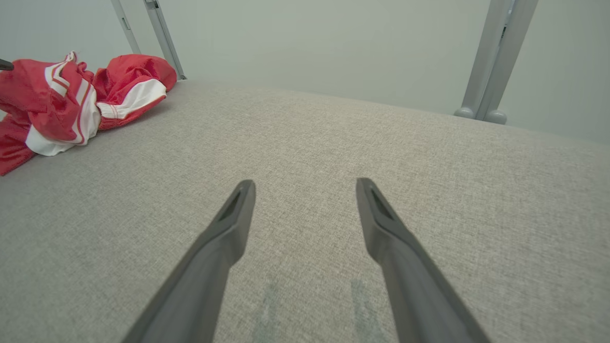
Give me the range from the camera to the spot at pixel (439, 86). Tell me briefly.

Looking through the camera, the spot at pixel (439, 86) is about 22.8 in away.

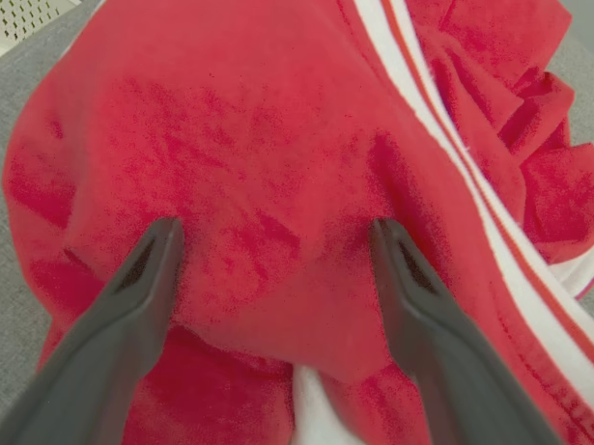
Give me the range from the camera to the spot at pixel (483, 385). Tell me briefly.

Looking through the camera, the spot at pixel (483, 385) is about 2.7 in away.

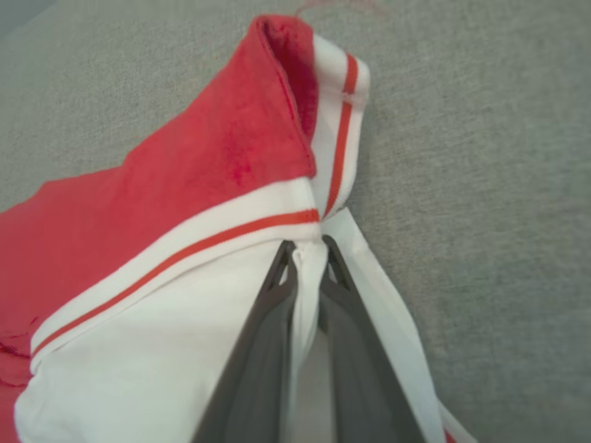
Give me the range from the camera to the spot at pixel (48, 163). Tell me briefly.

Looking through the camera, the spot at pixel (48, 163) is about 7.4 in away.

